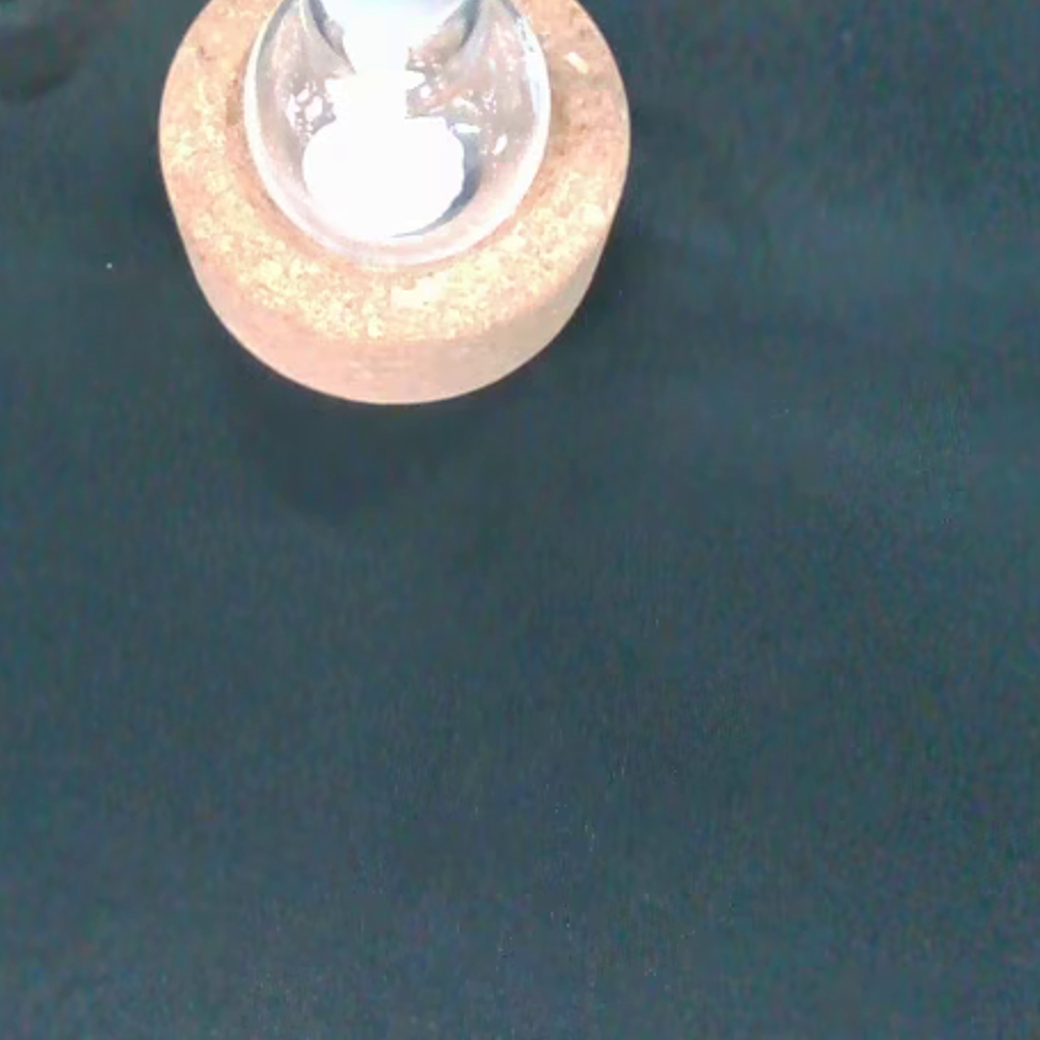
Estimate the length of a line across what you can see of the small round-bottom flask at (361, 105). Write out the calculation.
Actual size ≈ 5.0 cm
Edge pixels: (243, 105), (549, 105)
Apparent size = 549 − 243 = 306 px
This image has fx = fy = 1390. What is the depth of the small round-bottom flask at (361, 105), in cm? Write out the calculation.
Depth = focal length × actual size / apparent size = 1390 × 5.0 / 306 = 22.7 cm
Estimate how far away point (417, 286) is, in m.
0.23
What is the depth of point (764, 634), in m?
0.24
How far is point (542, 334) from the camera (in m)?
0.24
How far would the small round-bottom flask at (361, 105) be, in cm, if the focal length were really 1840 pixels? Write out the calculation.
Depth = focal length × actual size / apparent size = 1840 × 5.0 / 306 = 30.1 cm
